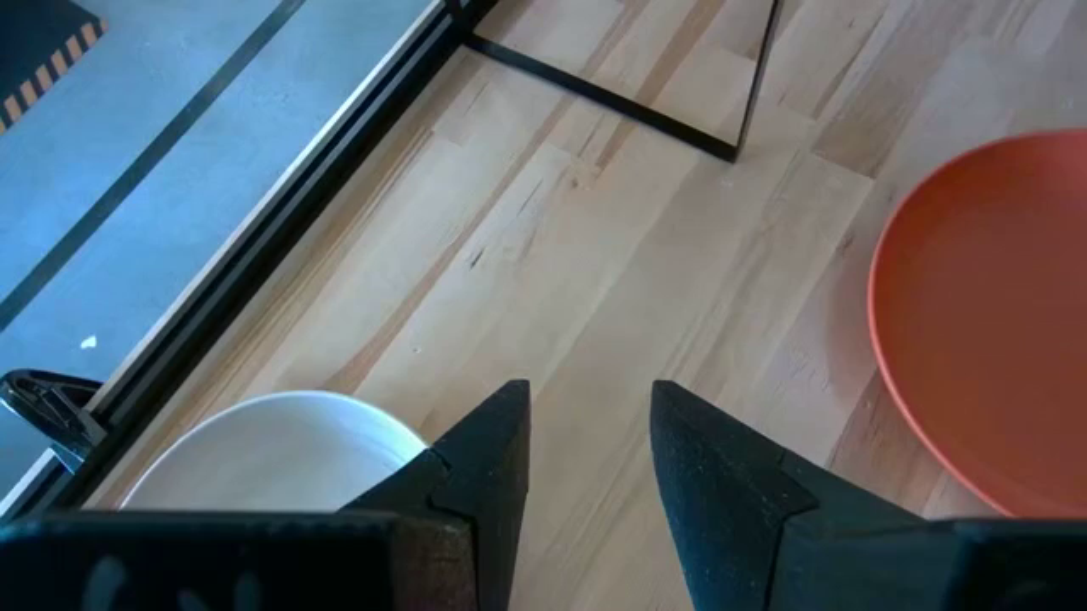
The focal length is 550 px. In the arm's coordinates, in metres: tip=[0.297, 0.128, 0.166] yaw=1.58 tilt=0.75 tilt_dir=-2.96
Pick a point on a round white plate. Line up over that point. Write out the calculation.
Round white plate: at (299, 448)
Where the gripper would land: (627, 483)
Offset right in the image: about -0.178 m
Offset up in the image: about 0.021 m
Image right, in the arm's axes = (cos(yaw), sin(yaw)) = (cos(1.58), sin(1.58)) = (-0.009, 1.000)
Image up, in the arm's axes = (-sin(yaw), cos(yaw)) = (-1.000, -0.009)
Move = offset right * image right + offset up * image up = -0.178 * (-0.009, 1.000) + 0.021 * (-1.000, -0.009) = (-0.019, -0.178) m
New position = tip + move = (0.297, 0.128) + (-0.019, -0.178) = (0.278, -0.050) m
Length of the move = sqrt((-0.019)^2 + (-0.178)^2) = 0.179 m
Lined up before the move (within 0.02 m)? 0.179 >= 0.02, so no
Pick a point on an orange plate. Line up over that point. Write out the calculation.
Orange plate: at (979, 265)
Where the gripper would land: (627, 483)
Offset right in the image: about 0.181 m
Offset up in the image: about 0.098 m
Image right, in the arm's axes = (cos(yaw), sin(yaw)) = (cos(1.58), sin(1.58)) = (-0.009, 1.000)
Image up, in the arm's axes = (-sin(yaw), cos(yaw)) = (-1.000, -0.009)
Move = offset right * image right + offset up * image up = 0.181 * (-0.009, 1.000) + 0.098 * (-1.000, -0.009) = (-0.100, 0.180) m
New position = tip + move = (0.297, 0.128) + (-0.100, 0.180) = (0.197, 0.308) m
Length of the move = sqrt((-0.100)^2 + 0.180^2) = 0.206 m
Lined up before the move (within 0.02 m)? 0.206 >= 0.02, so no
